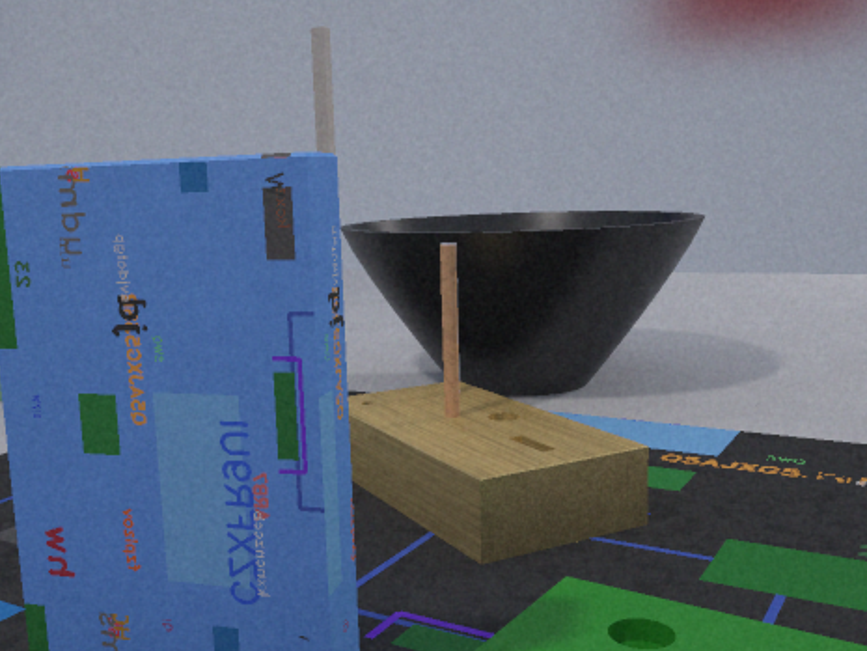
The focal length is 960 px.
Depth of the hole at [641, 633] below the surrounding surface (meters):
0.006m
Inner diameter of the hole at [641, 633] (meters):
0.015m
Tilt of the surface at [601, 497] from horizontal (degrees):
90 degrees
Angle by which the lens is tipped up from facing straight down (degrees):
81 degrees
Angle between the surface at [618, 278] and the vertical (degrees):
32 degrees
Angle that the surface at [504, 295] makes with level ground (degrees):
57 degrees
